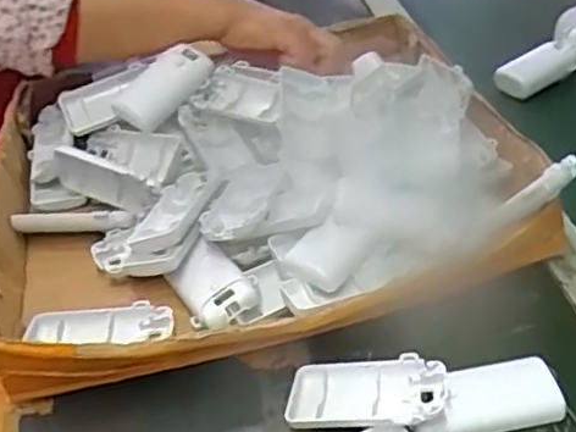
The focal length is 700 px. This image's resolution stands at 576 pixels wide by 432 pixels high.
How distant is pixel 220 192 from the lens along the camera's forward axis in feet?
1.813

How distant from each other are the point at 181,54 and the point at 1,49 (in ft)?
0.469

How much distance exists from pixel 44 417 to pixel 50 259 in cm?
14.4

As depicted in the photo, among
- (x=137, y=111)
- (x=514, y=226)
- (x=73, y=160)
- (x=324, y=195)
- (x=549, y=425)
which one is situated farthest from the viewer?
(x=137, y=111)

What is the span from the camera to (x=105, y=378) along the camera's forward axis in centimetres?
45.2

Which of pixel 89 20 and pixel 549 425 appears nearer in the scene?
pixel 549 425

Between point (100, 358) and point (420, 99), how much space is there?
347 millimetres

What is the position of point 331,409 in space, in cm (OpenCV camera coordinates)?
(2.6, 11.6, 42.0)

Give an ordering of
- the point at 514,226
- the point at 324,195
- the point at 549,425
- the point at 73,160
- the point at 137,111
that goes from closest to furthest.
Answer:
the point at 549,425, the point at 514,226, the point at 324,195, the point at 73,160, the point at 137,111

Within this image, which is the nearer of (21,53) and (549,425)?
(549,425)

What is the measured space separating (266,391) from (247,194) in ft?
0.530

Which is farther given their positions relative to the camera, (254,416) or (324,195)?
(324,195)

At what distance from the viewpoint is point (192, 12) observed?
66.4cm

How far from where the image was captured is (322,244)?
1.598 feet

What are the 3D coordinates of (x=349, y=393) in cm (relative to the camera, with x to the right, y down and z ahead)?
(3.8, 10.8, 42.6)

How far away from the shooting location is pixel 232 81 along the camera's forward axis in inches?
25.01

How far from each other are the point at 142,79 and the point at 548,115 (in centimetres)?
40.7

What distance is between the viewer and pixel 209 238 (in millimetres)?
511

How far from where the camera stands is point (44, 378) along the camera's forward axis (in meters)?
0.444

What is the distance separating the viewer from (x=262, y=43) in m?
0.663

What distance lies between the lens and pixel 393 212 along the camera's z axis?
502 mm

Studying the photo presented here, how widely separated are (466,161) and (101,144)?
0.312 meters

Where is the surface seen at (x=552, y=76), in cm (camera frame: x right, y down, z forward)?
(27.6, -14.6, 71.4)
